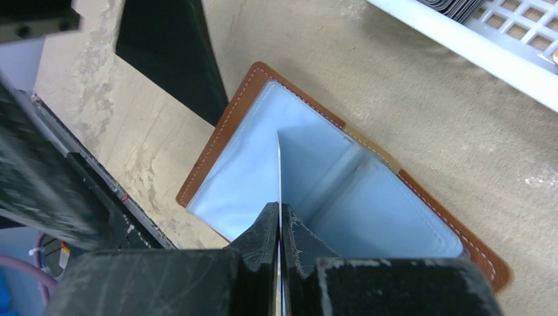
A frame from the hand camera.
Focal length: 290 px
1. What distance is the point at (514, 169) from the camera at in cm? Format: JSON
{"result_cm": 11.8}
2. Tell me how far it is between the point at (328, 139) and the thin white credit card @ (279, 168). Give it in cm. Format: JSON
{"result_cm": 3.0}
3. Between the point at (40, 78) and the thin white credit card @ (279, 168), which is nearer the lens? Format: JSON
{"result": "thin white credit card @ (279, 168)"}
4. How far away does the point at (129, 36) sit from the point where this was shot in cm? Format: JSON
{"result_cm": 15.0}
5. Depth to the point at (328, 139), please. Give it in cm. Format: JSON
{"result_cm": 14.5}
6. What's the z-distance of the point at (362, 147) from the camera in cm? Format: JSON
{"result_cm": 14.0}
